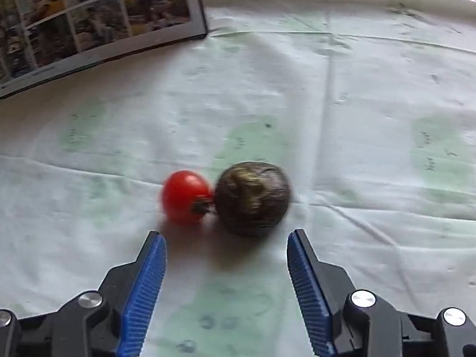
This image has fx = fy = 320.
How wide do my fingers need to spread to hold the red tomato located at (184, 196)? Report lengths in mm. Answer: 27 mm.
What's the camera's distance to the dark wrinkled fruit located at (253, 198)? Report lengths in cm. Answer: 14.8 cm.
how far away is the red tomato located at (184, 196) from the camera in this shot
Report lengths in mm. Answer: 157 mm.
